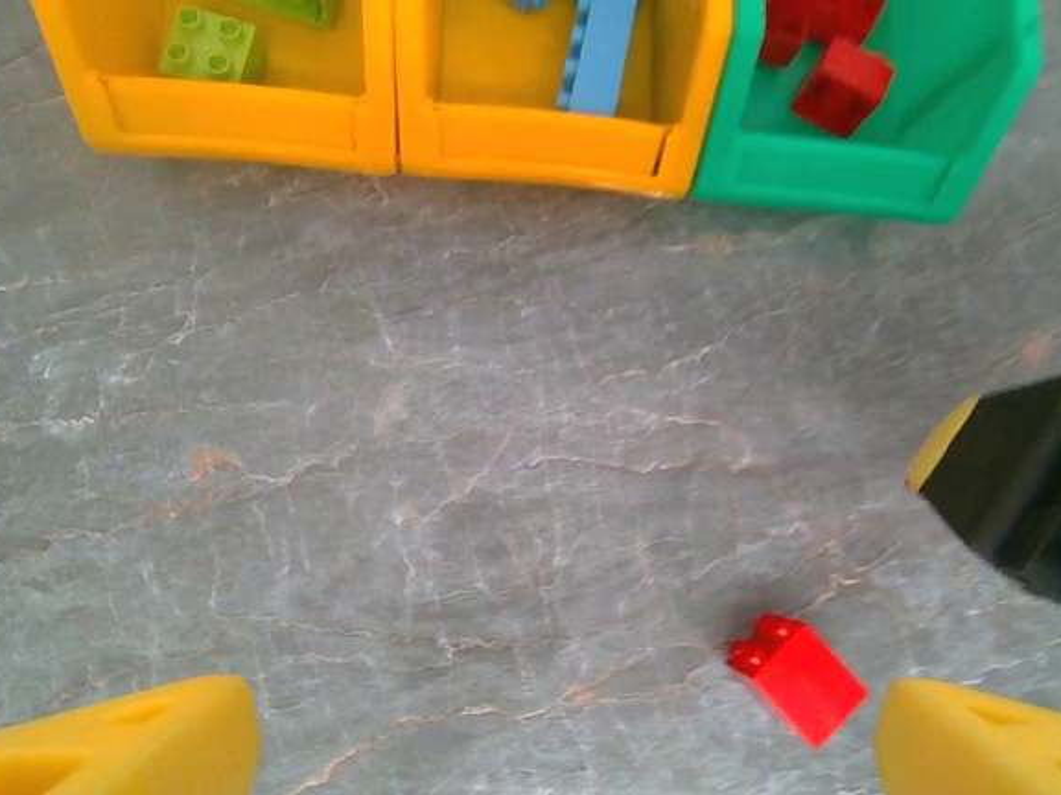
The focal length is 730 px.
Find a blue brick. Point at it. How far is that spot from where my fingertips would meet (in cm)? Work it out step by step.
Where the fingertips would meet: at (565, 711), depth ~ 9.4 cm
Blue brick: at (603, 56), depth ~ 30.1 cm
Forward = object depth - fingertip depth = 30.1 - 9.4 = 20.7 cm
Right of the fingertips ~ 1.8 cm
Down from the fingertips ~ -19.7 cm
Distance = sqrt(forward**2 + right**2 + down**2) = sqrt(20.7**2 + 1.8**2 + (-19.7)**2) = 28.6 cm
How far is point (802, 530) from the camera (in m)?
0.32
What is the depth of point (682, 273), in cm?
33.1
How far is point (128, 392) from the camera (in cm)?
29.7
